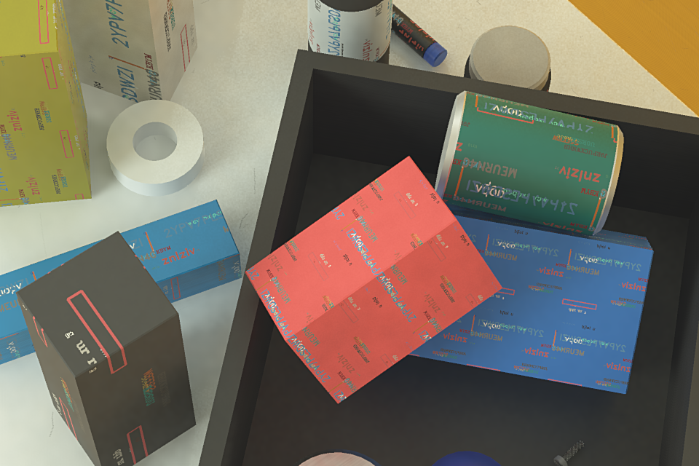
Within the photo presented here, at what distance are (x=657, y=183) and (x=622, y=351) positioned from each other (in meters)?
0.148

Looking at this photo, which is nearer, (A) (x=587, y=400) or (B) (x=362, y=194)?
(B) (x=362, y=194)

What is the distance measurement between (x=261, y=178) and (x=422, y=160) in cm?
11.8

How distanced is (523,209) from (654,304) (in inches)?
6.37

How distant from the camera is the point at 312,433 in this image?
1280 millimetres

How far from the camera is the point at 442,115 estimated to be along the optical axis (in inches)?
50.94

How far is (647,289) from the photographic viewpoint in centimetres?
133.2

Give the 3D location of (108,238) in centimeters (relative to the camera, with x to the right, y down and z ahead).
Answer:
(-14.5, 0.3, 113.9)

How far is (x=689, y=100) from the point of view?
1788 mm

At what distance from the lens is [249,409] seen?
1.252 m

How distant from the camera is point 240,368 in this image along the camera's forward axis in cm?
117.4

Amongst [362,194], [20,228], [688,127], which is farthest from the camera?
[20,228]

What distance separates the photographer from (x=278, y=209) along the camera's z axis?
4.015 ft

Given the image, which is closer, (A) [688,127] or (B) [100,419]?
(B) [100,419]

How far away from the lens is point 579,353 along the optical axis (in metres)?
1.233

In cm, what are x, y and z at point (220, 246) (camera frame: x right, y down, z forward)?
(-8.8, 0.9, 129.9)

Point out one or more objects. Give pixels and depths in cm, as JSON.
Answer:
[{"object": "box", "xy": [372, 280], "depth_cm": 113.2}]

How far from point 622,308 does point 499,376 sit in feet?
0.379
